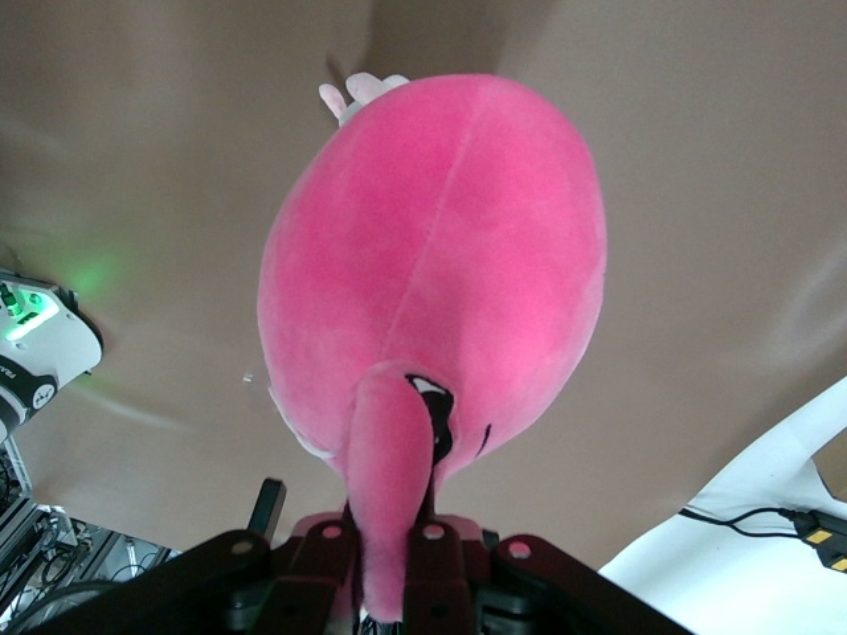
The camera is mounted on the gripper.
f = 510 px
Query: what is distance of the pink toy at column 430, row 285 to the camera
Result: 17.6 cm.
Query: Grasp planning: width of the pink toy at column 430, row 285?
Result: 12.6 cm.
